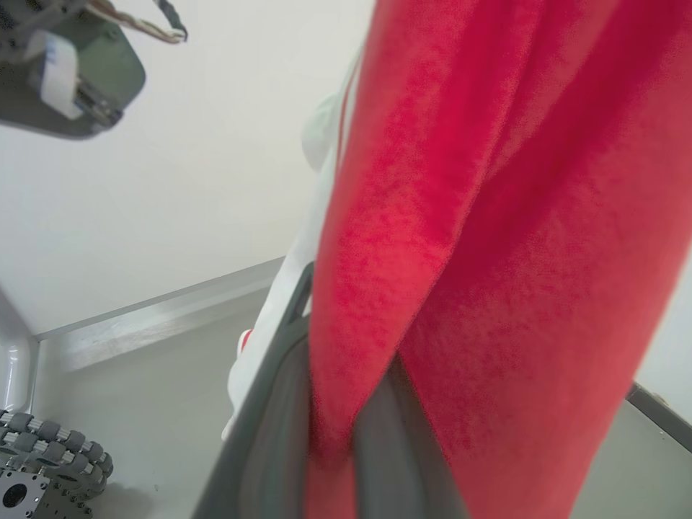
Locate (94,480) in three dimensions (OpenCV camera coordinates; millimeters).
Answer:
(-352, 312, 465)

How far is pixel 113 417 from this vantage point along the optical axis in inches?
23.97

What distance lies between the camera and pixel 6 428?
1.299 feet

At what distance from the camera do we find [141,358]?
0.708m

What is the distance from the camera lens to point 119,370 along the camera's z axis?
683 millimetres

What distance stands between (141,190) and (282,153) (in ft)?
0.985

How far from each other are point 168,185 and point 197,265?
21.2 cm

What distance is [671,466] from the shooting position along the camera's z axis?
634 millimetres

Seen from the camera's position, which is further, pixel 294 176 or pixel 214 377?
pixel 294 176

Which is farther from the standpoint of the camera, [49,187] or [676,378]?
[676,378]

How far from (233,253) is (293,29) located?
489mm

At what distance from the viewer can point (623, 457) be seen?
2.102 feet

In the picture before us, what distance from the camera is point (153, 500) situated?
51.7cm

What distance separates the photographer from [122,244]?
0.667 m

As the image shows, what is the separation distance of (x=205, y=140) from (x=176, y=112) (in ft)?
0.240

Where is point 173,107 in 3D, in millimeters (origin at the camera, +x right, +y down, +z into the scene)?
(-296, -263, 587)

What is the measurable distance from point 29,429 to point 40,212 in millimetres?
345

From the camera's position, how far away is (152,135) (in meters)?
0.590

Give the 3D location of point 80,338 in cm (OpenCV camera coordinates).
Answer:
(-57.0, 17.0, 71.5)

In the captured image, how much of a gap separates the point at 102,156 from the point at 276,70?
13.77 inches

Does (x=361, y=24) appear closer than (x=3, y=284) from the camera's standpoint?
No
